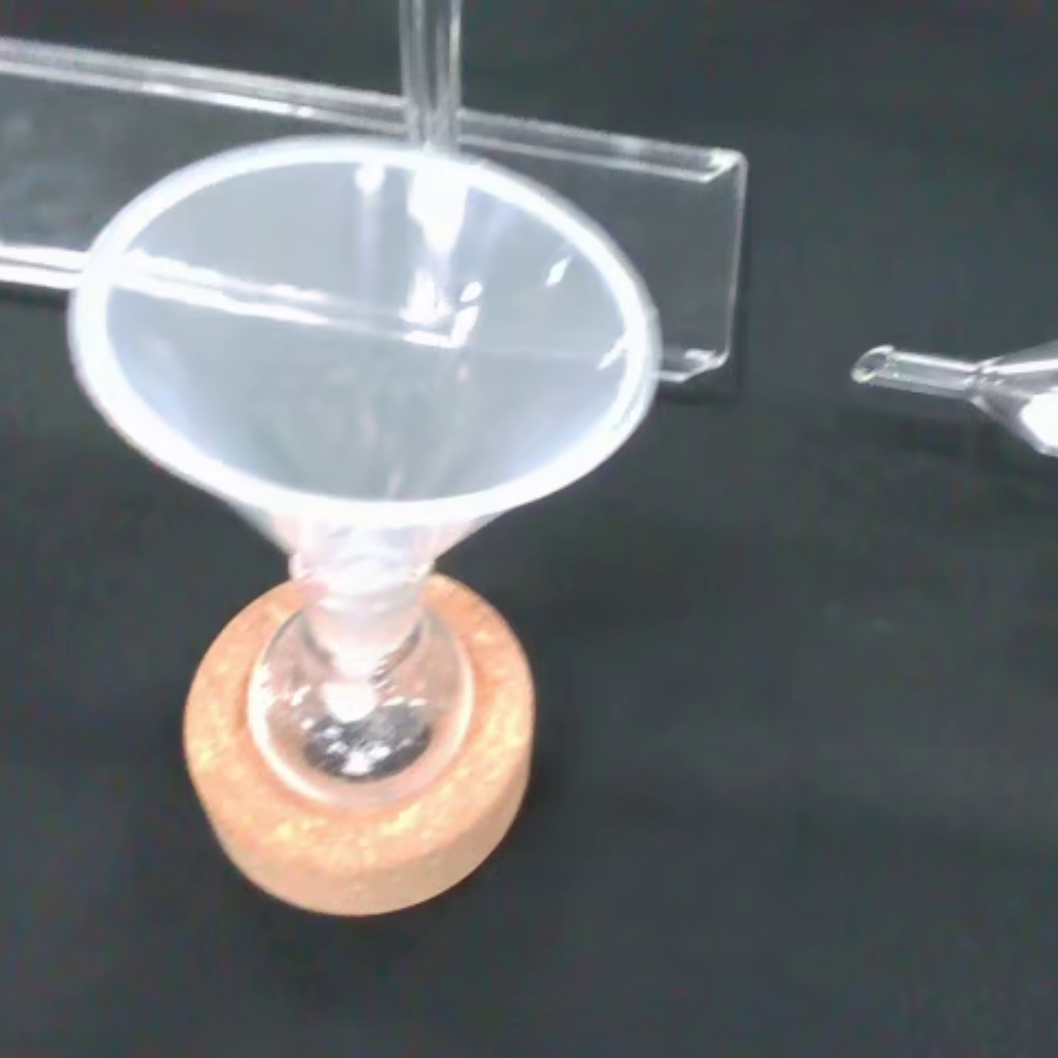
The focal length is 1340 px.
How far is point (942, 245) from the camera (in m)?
0.461
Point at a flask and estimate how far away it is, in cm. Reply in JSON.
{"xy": [358, 719], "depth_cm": 30.2}
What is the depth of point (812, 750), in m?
0.351
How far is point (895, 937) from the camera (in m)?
0.325
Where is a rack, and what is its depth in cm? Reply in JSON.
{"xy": [60, 159], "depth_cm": 44.7}
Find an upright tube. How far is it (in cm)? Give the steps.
Location: (430, 65)
Edges: (402, 76), (459, 76)
Apparent size = 459 - 402 = 57 px
True size ≈ 1.6 cm
Distance from the camera = focal length · true size / apparent size = 1340 · 1.6 / 57 = 37.6 cm
